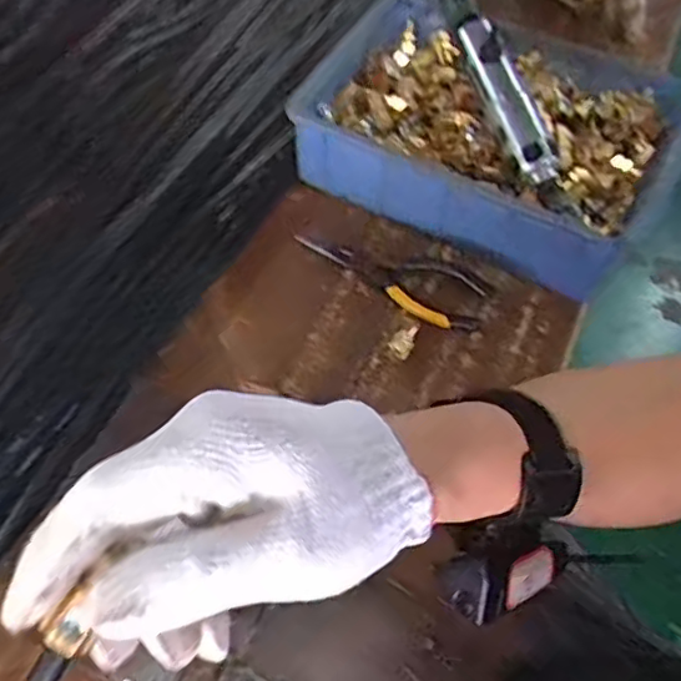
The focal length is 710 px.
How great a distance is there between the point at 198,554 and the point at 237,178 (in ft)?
1.431

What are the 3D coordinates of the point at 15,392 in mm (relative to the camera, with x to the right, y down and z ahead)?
(-230, 37, 500)

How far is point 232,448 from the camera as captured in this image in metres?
0.237

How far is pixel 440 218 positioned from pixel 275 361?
18.7 cm

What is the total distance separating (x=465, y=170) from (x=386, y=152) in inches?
2.87

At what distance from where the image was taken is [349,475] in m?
0.248

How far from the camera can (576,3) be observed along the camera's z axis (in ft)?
2.440

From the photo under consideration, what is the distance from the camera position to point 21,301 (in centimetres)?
55.4

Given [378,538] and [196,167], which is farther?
[196,167]

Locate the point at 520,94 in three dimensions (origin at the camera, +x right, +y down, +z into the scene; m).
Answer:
(0.141, -0.193, 0.554)

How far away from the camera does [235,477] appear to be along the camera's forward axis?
0.239m

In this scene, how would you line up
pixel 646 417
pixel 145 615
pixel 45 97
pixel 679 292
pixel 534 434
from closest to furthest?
pixel 145 615, pixel 534 434, pixel 646 417, pixel 45 97, pixel 679 292

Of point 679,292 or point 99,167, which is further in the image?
point 679,292

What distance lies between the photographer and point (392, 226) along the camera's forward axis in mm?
606

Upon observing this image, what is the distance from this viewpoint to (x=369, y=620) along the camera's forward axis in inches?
17.10

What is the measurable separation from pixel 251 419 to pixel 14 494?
0.298 m

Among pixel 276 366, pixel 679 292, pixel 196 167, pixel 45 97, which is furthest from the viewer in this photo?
pixel 679 292

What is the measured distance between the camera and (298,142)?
588 millimetres

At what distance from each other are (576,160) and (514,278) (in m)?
0.115

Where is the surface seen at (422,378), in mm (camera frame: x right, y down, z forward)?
(62, 29, 539)

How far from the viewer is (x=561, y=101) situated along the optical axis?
1.975ft

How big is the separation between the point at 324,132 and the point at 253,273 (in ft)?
0.420

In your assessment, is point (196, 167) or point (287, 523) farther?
point (196, 167)
